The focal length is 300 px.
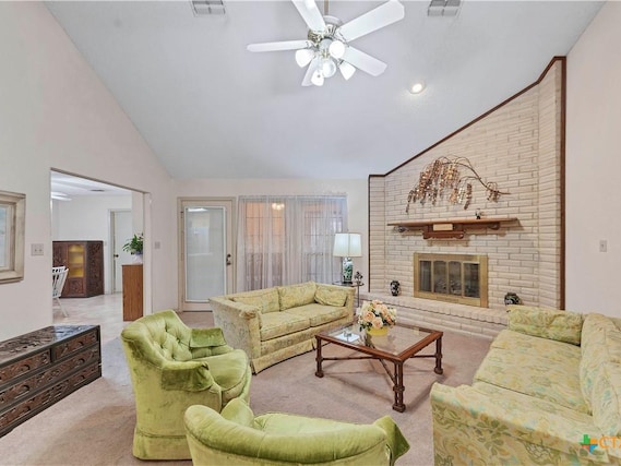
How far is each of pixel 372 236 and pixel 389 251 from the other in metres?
0.37

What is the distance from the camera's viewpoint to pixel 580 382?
176 centimetres

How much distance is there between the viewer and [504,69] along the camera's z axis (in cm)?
325

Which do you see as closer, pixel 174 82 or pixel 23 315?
pixel 23 315

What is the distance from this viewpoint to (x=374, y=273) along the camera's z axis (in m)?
5.09

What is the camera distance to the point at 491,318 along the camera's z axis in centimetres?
361

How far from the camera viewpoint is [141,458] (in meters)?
1.81

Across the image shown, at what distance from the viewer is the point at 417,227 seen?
15.1ft

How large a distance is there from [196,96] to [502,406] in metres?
4.00

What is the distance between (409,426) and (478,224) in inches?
113

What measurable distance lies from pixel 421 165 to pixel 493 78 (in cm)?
150

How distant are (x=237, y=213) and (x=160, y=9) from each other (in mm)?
2974

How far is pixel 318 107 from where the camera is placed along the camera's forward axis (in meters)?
3.78

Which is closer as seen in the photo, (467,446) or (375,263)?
(467,446)

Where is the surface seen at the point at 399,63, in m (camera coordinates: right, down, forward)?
(0.95, -1.78, 3.16)

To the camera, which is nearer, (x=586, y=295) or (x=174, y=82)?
(x=586, y=295)

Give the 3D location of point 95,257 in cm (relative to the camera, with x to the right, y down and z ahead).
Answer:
(-460, 51, 673)

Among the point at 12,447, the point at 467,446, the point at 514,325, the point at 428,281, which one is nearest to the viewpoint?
the point at 467,446

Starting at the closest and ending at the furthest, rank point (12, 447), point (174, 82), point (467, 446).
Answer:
1. point (467, 446)
2. point (12, 447)
3. point (174, 82)

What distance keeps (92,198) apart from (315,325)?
250 inches

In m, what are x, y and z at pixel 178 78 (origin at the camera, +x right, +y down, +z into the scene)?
(-1.45, -1.72, 3.43)

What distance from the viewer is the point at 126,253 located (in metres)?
7.11

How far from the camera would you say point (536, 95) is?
11.5 ft
